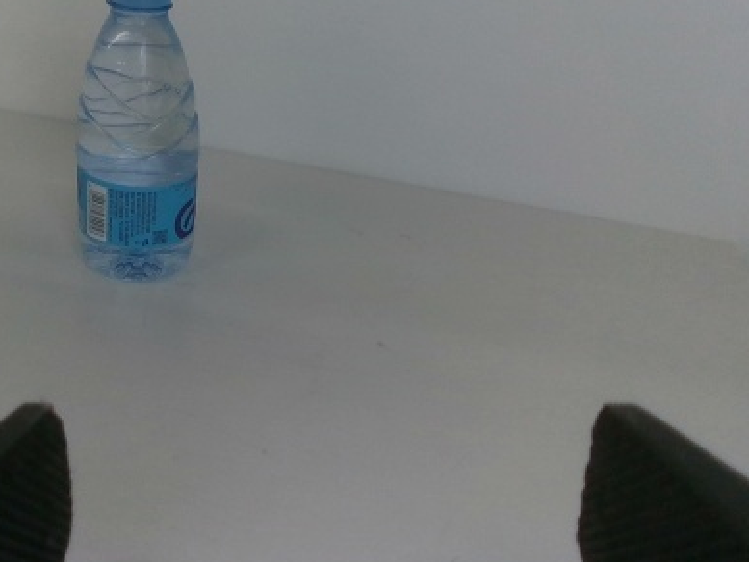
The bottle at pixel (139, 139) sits 44.1 cm from the camera.
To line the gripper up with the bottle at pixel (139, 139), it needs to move 8.4 cm left.
